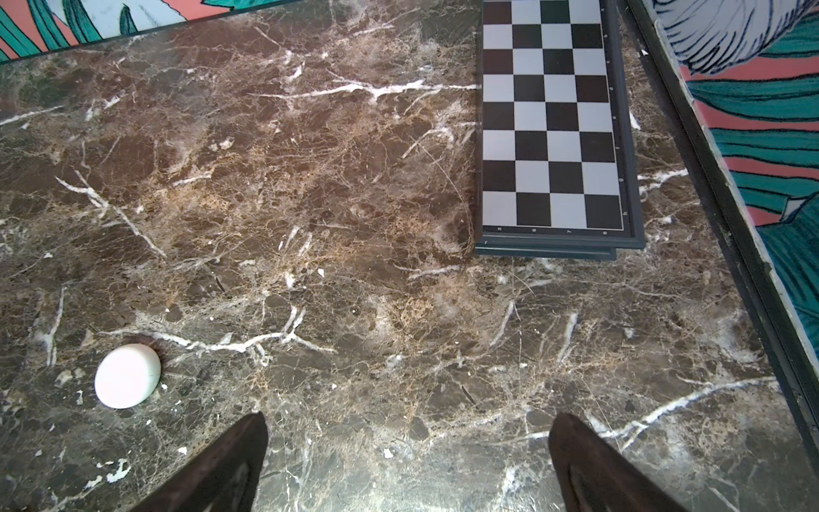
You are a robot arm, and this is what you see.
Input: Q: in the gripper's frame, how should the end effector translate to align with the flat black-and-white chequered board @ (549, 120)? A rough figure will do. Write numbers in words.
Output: Right by one hundred twenty-nine millimetres, up by eighty-one millimetres
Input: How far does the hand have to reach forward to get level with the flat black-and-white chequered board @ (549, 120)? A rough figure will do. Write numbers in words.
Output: Two hundred fifteen millimetres
